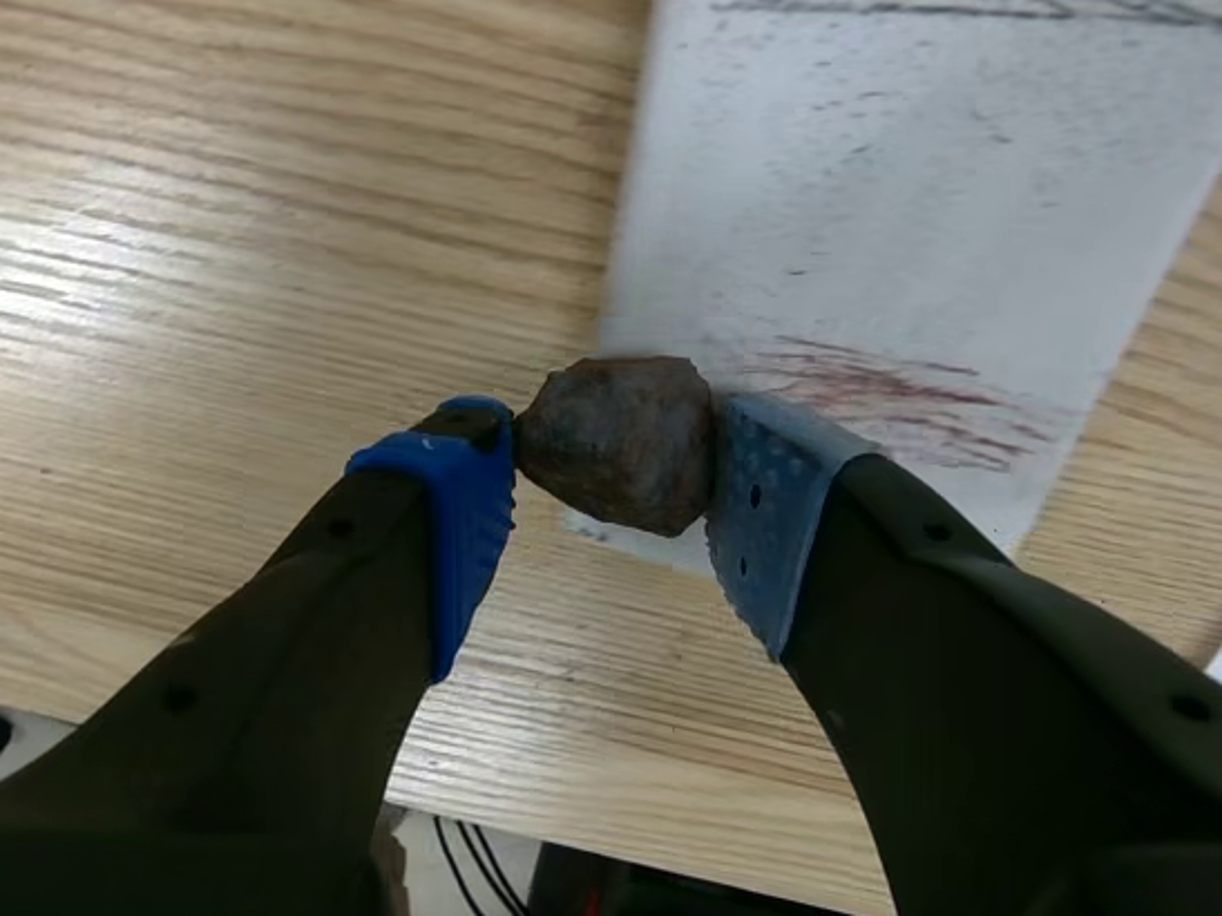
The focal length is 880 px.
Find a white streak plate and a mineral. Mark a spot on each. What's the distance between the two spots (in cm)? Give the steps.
White streak plate: at (888, 182), depth: about 10.3 cm
Mineral: at (619, 441), depth: about 13.3 cm
Offset in the image plane: about 4.2 cm
Depth offset = 13.3 - 10.3 = 3.0 cm
Total distance = sqrt(offset in the image plane^2 + depth offset^2) = sqrt(4.2^2 + 3.0^2) = 5.2 cm
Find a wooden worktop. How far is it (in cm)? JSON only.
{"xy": [197, 224], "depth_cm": 12.9}
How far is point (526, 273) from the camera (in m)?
0.124
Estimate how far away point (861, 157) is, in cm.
10.1
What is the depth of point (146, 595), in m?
0.171
